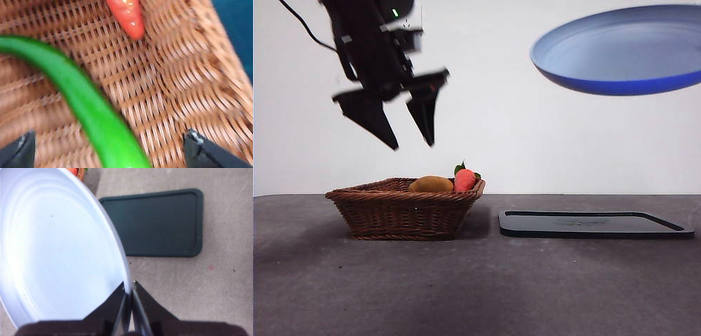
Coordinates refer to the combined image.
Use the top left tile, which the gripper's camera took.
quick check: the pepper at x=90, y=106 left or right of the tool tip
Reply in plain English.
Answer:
Aligning the TCP with the pepper at x=90, y=106 requires a shift to the left.
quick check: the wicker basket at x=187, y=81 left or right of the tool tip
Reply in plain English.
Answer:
Aligning the TCP with the wicker basket at x=187, y=81 requires a shift to the right.
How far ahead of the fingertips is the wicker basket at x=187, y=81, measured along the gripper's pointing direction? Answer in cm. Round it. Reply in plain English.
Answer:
The axial distance from the jaws to the wicker basket at x=187, y=81 is 11 centimeters.
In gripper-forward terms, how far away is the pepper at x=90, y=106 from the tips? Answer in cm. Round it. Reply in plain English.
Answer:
The axial distance from the jaws to the pepper at x=90, y=106 is 8 centimeters.
